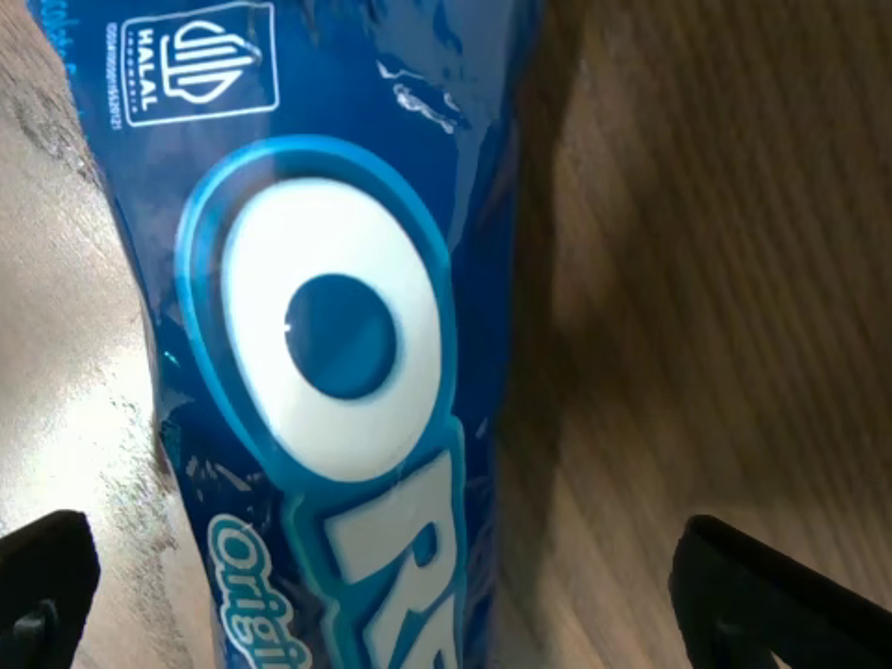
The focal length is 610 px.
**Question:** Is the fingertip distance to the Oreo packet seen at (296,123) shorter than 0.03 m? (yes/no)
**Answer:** No

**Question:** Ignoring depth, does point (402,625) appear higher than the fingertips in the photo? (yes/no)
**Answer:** No

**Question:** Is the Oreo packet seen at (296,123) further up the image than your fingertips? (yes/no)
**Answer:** Yes

